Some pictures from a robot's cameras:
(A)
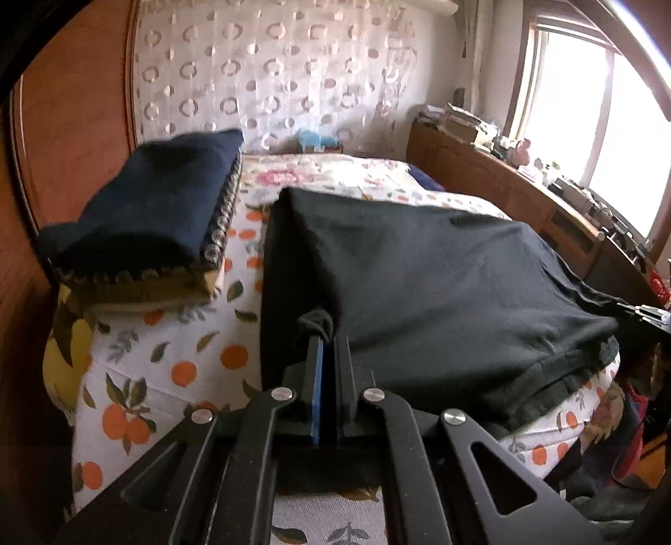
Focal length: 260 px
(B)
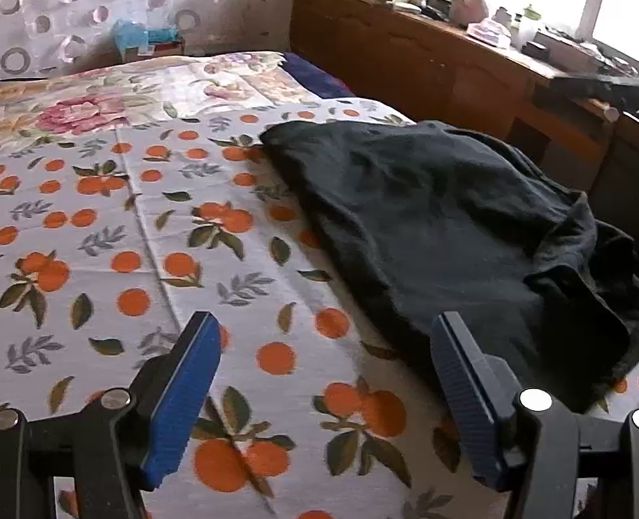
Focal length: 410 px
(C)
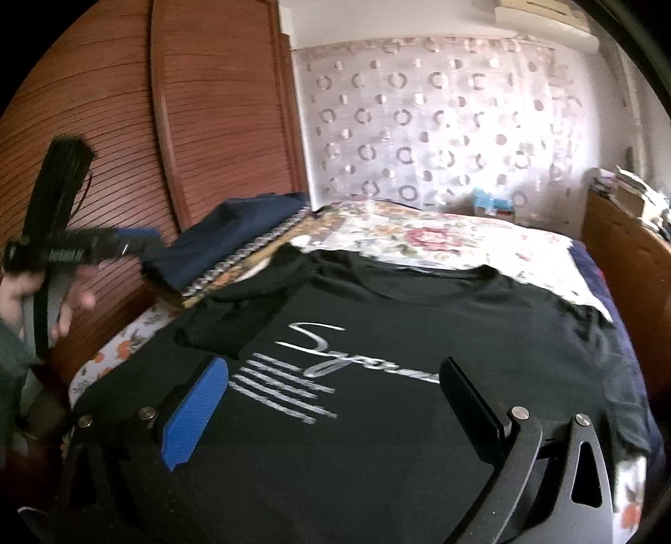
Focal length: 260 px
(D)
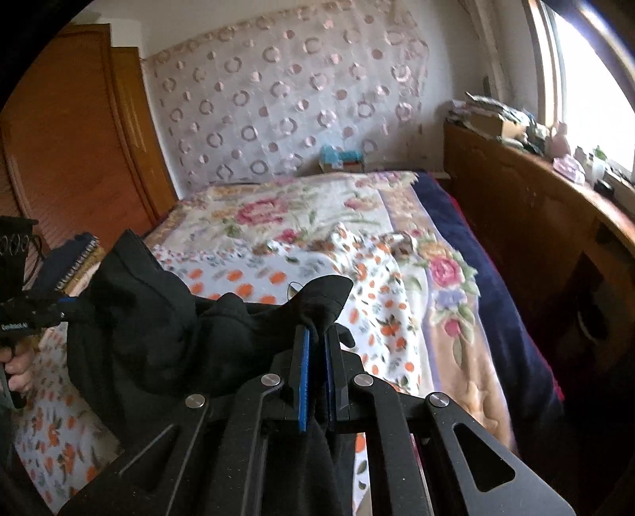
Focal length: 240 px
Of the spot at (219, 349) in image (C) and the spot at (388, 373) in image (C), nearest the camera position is the spot at (388, 373) in image (C).
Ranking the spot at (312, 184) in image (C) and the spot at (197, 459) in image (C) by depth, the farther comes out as the spot at (312, 184) in image (C).
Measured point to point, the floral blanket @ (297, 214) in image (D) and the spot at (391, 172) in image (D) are 636 mm apart.
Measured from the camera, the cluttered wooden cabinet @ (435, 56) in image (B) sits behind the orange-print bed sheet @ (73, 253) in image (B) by 1226 mm.
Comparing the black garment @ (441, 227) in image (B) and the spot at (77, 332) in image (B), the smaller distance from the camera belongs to the spot at (77, 332) in image (B).
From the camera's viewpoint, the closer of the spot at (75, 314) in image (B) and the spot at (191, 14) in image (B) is the spot at (75, 314) in image (B).
